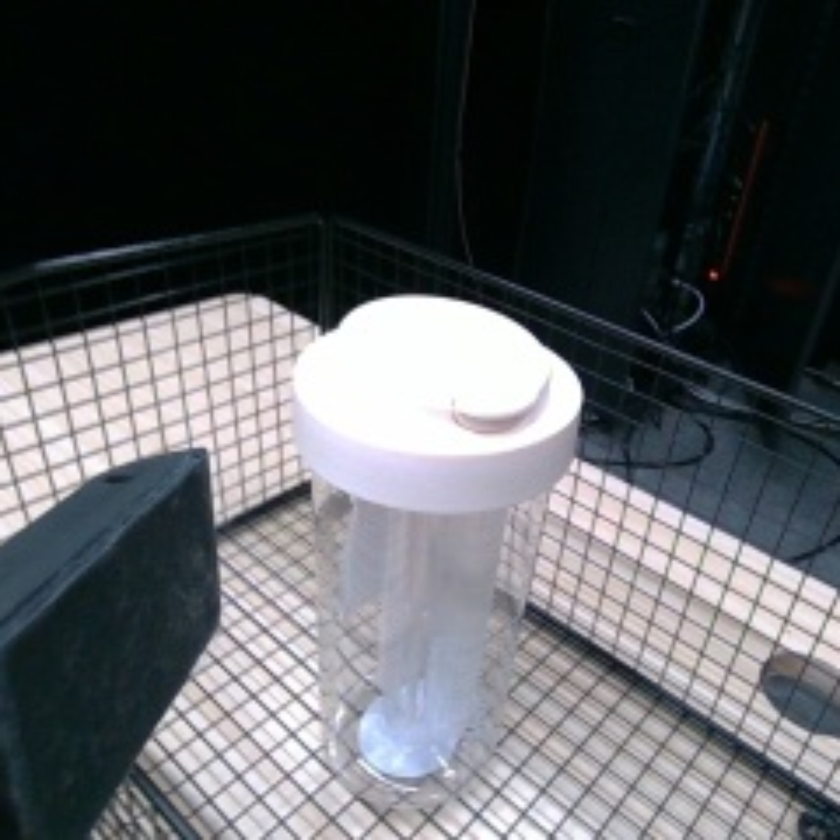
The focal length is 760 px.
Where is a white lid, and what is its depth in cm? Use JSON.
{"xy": [439, 397], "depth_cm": 19.5}
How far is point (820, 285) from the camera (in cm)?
151.2
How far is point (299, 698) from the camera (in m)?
0.321
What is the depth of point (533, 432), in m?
0.202
